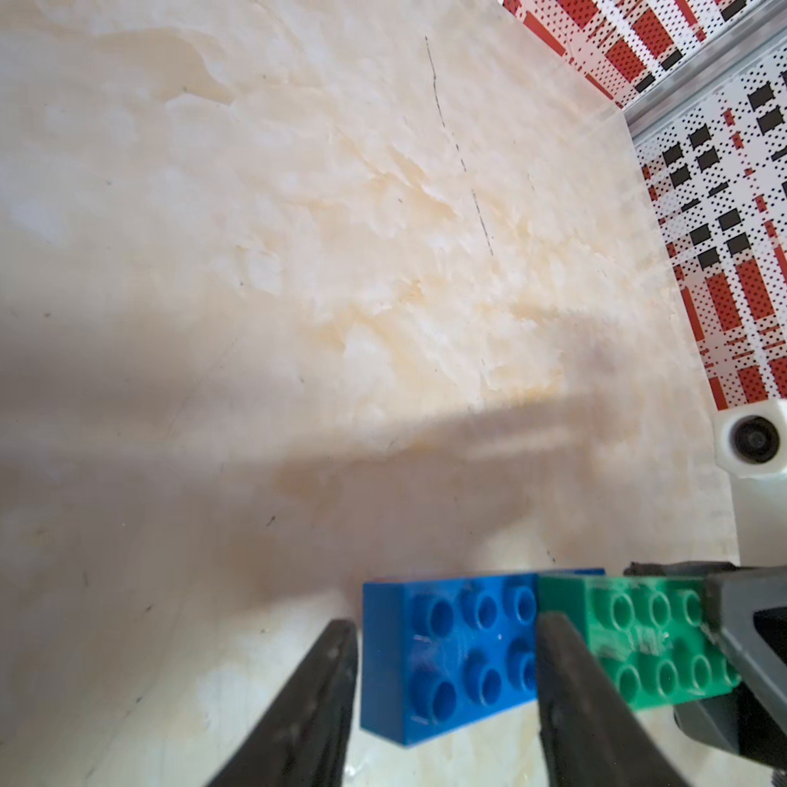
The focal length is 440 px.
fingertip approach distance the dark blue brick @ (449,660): 6 millimeters
